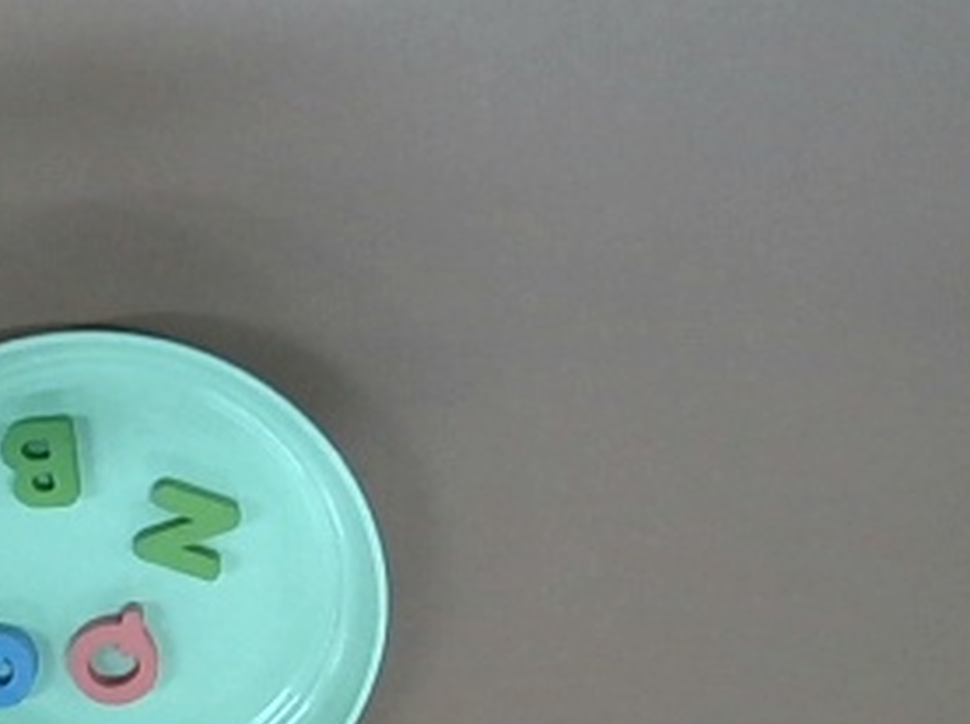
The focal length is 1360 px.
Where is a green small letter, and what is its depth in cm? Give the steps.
Location: (43, 445)
Edges: (40, 417), (40, 508)
Span in the image = 508 - 417 = 91 px
Real span ≈ 3.2 cm
Depth = focal length × real span / span in the image = 1360 × 3.2 / 91 = 47.8 cm
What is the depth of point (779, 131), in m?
0.45
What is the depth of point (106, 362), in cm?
45.7
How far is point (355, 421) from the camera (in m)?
0.48
